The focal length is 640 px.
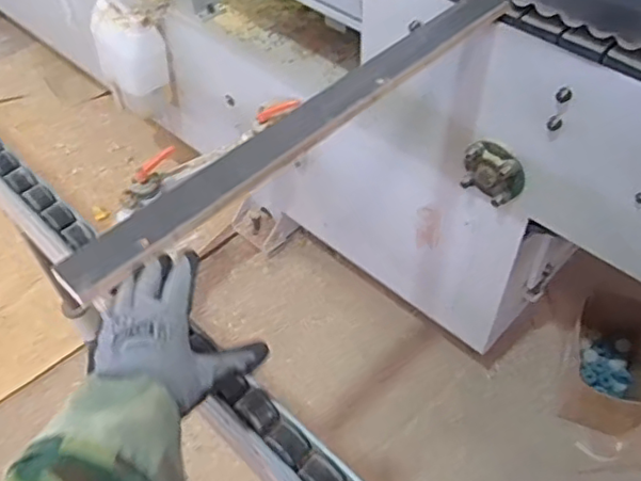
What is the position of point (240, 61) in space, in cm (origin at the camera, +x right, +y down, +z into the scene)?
(-18.0, -40.4, 143.5)

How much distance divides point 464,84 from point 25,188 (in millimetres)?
656

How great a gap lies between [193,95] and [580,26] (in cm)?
111.2

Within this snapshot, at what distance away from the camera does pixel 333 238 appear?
157.6 cm

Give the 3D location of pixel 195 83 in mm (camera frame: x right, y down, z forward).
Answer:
(-324, -407, 1654)

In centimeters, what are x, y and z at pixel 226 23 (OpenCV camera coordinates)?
(-21.9, -50.6, 148.8)

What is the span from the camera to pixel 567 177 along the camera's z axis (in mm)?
952

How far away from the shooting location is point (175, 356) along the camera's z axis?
0.44m

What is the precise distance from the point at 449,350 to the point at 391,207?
0.46 metres

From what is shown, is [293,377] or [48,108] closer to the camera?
[293,377]

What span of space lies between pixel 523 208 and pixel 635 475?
0.74m

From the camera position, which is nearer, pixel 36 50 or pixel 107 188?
pixel 107 188

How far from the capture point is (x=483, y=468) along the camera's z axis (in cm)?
141.0

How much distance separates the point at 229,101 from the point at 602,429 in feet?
3.76

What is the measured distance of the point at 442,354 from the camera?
5.104 ft

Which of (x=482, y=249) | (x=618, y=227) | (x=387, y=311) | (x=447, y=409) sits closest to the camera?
(x=618, y=227)

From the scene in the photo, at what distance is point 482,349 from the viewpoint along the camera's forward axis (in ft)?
4.58

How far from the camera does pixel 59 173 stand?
6.537 ft

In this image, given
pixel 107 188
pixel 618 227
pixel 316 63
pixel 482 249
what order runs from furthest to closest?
pixel 107 188 > pixel 316 63 > pixel 482 249 > pixel 618 227

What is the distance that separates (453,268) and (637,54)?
2.012 feet

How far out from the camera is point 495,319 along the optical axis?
4.351ft

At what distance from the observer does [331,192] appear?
1.42 m
